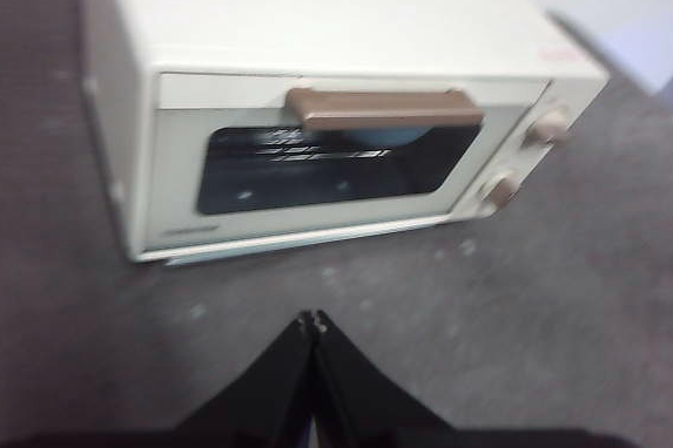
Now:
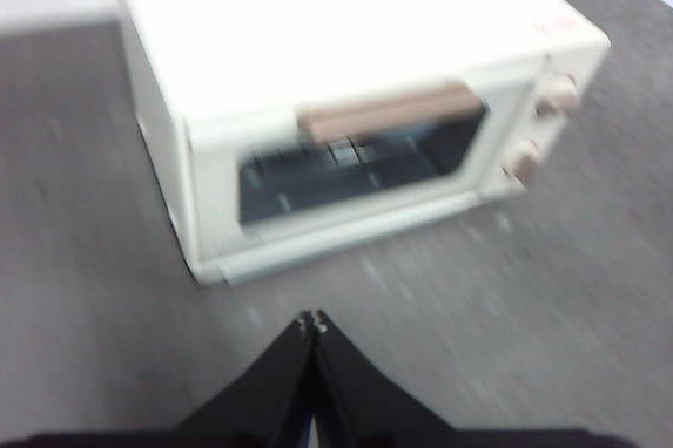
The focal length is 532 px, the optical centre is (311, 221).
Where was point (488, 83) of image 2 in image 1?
[488, 97]
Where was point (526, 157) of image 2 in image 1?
[505, 185]
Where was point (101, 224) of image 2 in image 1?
[27, 191]
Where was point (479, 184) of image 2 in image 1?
[454, 205]
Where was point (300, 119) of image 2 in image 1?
[288, 91]
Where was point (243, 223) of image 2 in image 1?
[201, 207]
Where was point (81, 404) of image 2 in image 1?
out of view
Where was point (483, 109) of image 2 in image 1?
[477, 124]
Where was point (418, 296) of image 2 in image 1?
[379, 314]
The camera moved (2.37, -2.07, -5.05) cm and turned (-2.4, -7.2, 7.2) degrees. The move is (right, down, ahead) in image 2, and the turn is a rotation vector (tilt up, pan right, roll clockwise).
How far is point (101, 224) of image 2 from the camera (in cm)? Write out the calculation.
Match in image 1: (27, 191)
Lens distortion: small
Corrected for the turn = (27, 191) rotated by (2.4, 7.2, -7.2) degrees = (105, 201)
Disparity in y = 201 - 224 = -23 px
Pixels from centre = 201 - 221 = -20 px
Depth = (focal length * move down - pixels from centre * move ahead) / disparity = (532 * (-2.07) - (-20) * (-5.05)) / (-23) = (-1101.24 - 101) / (-23) = -1202.24 / (-23) = 52.3 cm
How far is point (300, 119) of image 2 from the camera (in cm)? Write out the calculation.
Match in image 1: (288, 91)
Lens distortion: small
Corrected for the turn = (288, 91) rotated by (2.4, 7.2, -7.2) degrees = (337, 67)
Disparity in y = 67 - 119 = -52 px
Pixels from centre = 67 - 221 = -154 px
Depth = (focal length * move down - pixels from centre * move ahead) / disparity = (532 * (-2.07) - (-154) * (-5.05)) / (-52) = (-1101.24 - 777.7) / (-52) = -1878.94 / (-52) = 36.1 cm
